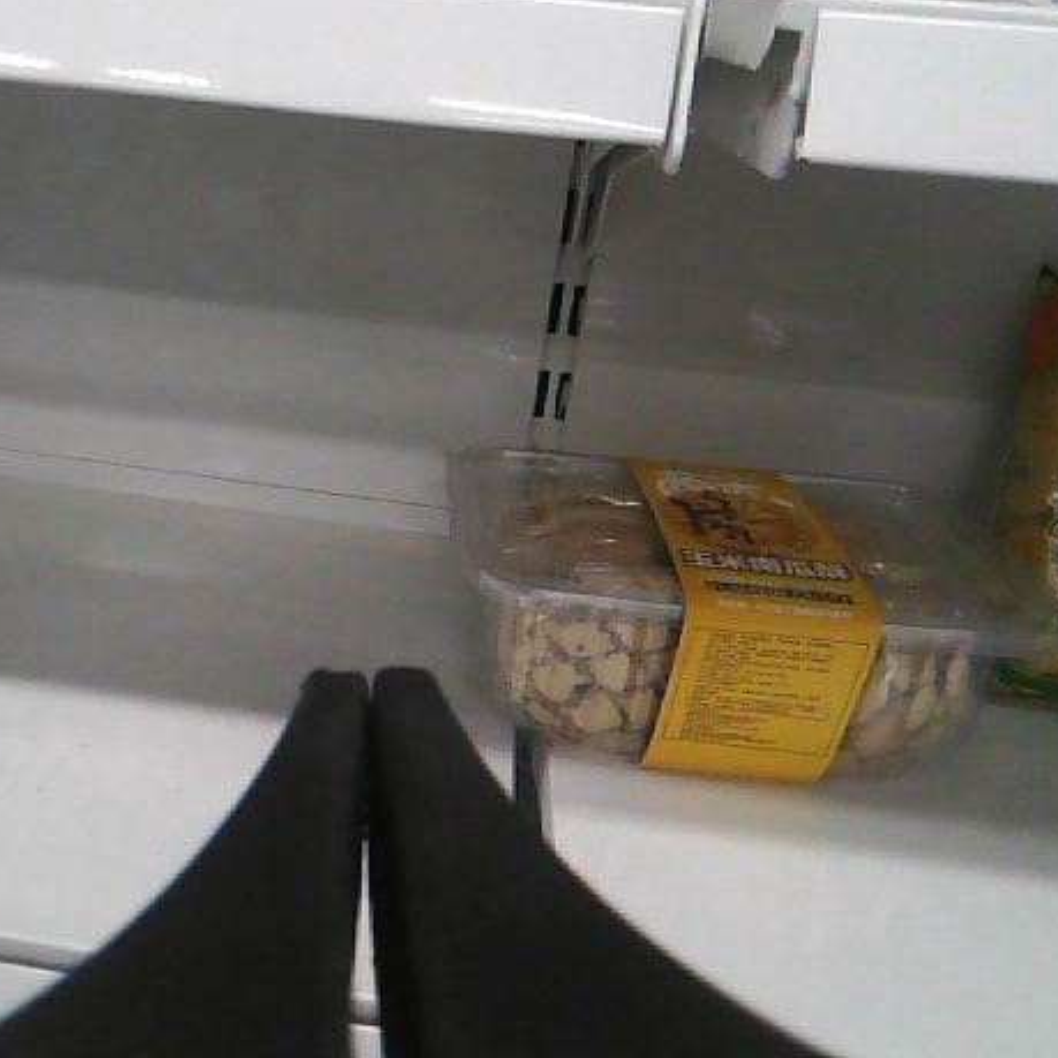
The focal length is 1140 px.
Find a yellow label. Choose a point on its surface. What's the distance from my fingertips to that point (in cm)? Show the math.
Where the fingertips would meet: pixel (367, 748), depth ~ 12.0 cm
Yellow label: pixel (738, 621), depth ~ 42.5 cm
Forward = object depth - fingertip depth = 42.5 - 12.0 = 30.5 cm
Right of the fingertips ~ 13.8 cm
Down from the fingertips ~ 2.8 cm
Total distance = sqrt(forward**2 + right**2 + down**2) = sqrt(30.5**2 + 13.8**2 + 2.8**2) = 33.6 cm
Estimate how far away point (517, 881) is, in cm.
7.7
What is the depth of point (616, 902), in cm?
40.3
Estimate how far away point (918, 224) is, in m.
0.568
